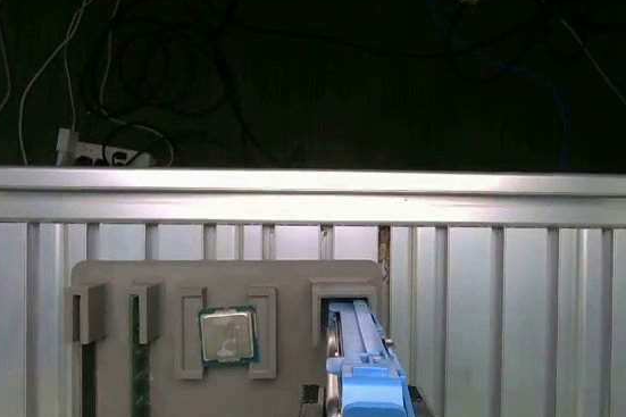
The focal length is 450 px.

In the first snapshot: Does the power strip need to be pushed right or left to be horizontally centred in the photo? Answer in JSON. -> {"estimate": "right"}
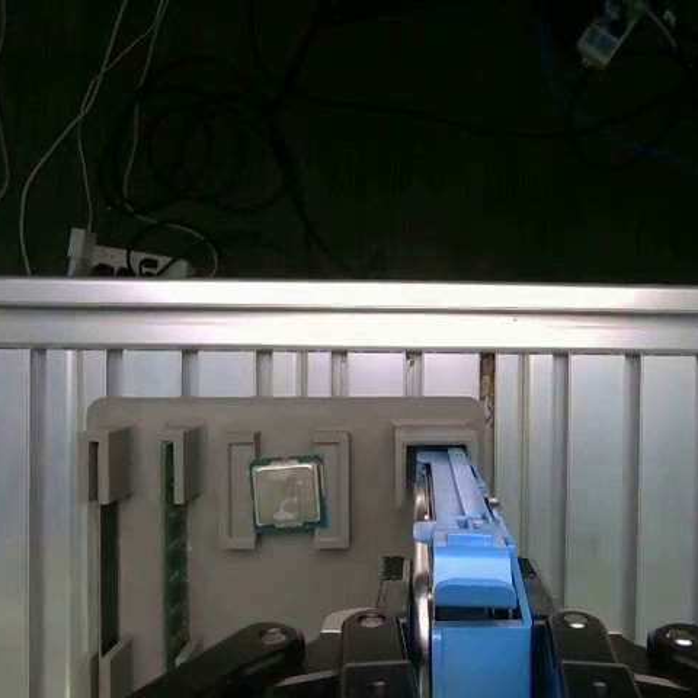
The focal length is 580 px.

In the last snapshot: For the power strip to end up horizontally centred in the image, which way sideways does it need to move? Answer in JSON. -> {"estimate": "right"}
